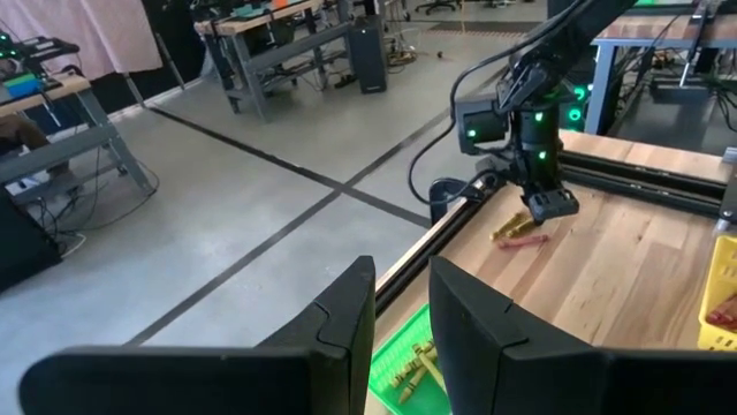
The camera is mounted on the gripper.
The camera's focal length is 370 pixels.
[request] More than 12 ft between the camera and the spot at x=364, y=188?
[reply] No
[request] farther from camera: the spot at x=336, y=175 or the spot at x=247, y=270?
[reply] spot at x=336, y=175
[request] Figure out the depth difference between the spot at x=314, y=85 and the closer spot at x=405, y=190
(in feet) Number only.
[reply] 6.0
